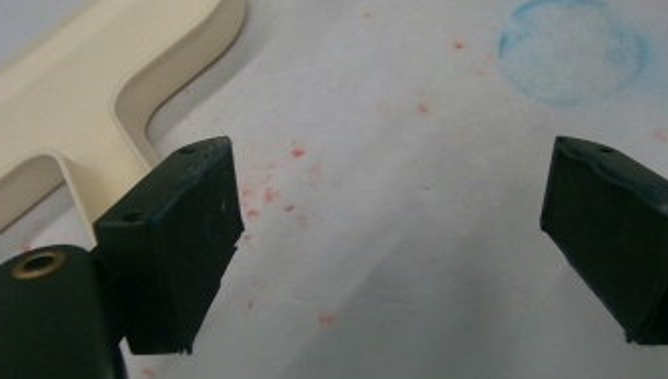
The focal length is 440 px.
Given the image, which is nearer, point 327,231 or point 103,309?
point 103,309

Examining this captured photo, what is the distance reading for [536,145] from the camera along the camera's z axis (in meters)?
0.13

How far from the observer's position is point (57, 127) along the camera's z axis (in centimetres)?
19.8

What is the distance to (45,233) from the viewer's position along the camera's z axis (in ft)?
0.57

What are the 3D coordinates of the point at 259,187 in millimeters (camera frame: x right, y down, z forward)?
(-25, -1, 152)

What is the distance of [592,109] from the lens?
0.417ft

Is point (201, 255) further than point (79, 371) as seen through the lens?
Yes

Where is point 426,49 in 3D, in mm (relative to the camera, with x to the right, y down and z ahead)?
(34, -51, 157)

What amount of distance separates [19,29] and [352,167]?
0.22 metres

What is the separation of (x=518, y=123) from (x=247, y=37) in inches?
4.65

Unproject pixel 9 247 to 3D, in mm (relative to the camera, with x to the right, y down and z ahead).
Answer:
(-123, 22, 175)

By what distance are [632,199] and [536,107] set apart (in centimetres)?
6.8

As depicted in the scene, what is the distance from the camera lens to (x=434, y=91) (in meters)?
0.15

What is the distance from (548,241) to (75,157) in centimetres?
18.0

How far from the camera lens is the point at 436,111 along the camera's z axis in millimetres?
144

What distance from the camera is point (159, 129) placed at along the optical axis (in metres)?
0.18

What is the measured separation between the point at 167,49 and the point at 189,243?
110mm

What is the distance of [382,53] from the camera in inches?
6.38

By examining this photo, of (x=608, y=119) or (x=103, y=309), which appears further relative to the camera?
(x=608, y=119)

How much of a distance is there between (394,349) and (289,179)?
0.215ft

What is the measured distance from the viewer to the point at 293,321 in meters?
0.13

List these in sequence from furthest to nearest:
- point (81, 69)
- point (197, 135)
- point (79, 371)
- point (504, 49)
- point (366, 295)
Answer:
point (81, 69)
point (197, 135)
point (504, 49)
point (366, 295)
point (79, 371)

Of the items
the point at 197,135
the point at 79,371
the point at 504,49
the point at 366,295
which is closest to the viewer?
the point at 79,371
